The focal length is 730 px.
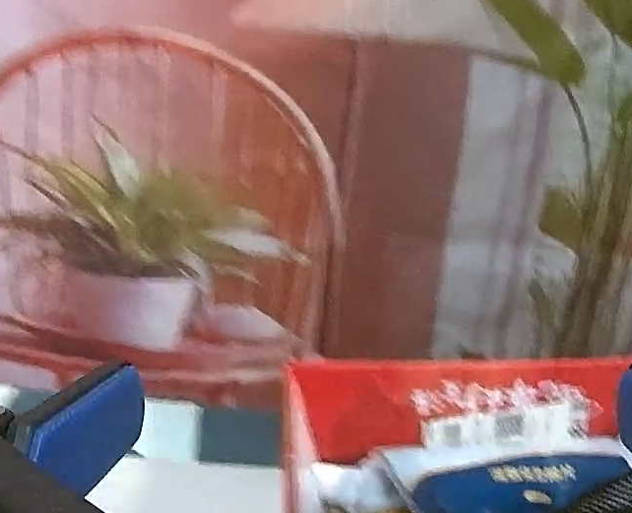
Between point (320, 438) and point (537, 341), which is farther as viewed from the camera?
point (537, 341)

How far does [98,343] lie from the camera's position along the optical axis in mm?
760

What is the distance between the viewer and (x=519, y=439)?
52.3cm

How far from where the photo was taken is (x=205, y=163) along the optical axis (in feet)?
2.205

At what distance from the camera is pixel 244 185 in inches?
26.86

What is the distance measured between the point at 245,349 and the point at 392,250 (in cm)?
18.7

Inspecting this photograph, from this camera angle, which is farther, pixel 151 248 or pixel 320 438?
pixel 151 248

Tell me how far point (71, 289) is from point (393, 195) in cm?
34.2

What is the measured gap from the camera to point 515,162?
2.201 ft

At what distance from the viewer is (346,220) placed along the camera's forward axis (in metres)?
0.698

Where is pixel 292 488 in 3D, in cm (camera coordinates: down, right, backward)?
(12.8, -1.4, -38.9)

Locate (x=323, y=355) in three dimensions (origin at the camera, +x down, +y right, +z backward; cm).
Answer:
(10.4, 0.7, -76.7)

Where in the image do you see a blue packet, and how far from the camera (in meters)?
(510, 481), 0.412 meters

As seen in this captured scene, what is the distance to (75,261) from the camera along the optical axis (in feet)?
2.353

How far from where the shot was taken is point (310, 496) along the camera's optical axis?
1.424ft

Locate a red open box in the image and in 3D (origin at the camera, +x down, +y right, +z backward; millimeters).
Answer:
(362, 388), at (91, 31, -502)

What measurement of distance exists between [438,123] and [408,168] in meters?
0.051

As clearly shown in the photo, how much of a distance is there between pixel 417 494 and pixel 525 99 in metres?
0.387

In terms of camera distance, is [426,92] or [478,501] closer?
[478,501]
